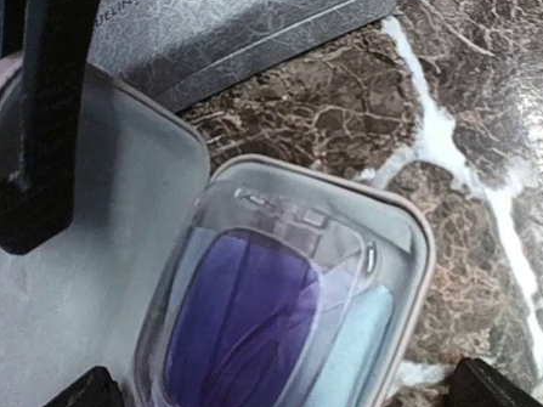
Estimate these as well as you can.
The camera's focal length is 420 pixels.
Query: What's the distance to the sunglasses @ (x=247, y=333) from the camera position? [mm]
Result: 105 millimeters
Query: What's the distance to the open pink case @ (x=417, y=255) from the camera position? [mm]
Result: 107 millimeters
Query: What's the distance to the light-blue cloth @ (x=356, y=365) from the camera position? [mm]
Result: 102 millimeters
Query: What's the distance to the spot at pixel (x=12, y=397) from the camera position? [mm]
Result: 84 millimeters
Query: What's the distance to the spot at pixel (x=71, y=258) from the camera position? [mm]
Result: 96 millimeters
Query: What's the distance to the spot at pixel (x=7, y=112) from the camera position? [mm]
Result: 71 millimeters
